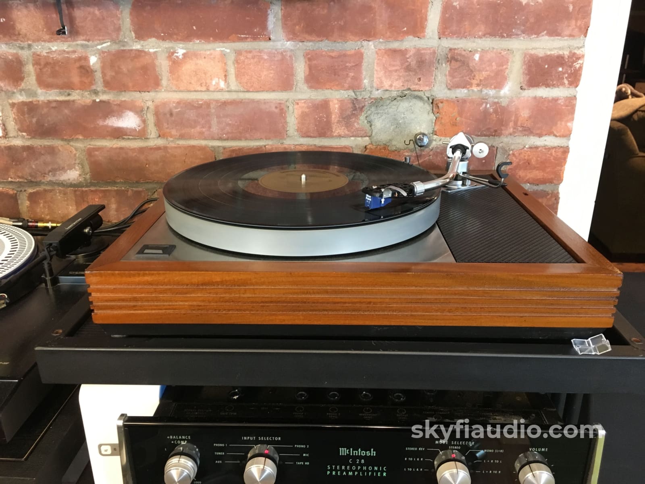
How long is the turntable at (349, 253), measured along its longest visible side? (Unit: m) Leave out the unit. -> 0.465
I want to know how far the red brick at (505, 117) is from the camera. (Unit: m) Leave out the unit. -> 0.969
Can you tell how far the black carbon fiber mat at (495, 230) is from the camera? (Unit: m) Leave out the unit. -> 0.744
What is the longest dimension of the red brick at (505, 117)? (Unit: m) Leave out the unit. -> 0.180
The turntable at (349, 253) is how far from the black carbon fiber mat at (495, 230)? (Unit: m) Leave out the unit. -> 0.170
